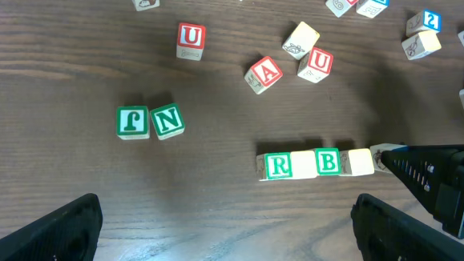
Operator: Would pulling the paler cube seen at (375, 1) to the left bring it closer to the centre of the photo?
Robot: yes
Operator: Between the claim that the paler cube seen at (375, 1) is further left than the green cube seen at (167, 116) and the claim that the green cube seen at (167, 116) is further left than the paler cube seen at (375, 1), which is correct, the second claim or the first claim?
Robot: the second claim
Operator: If fog creeps into the image from the bottom edge, which of the paler cube seen at (375, 1) or the green cube seen at (167, 116) is swallowed first?
Robot: the green cube
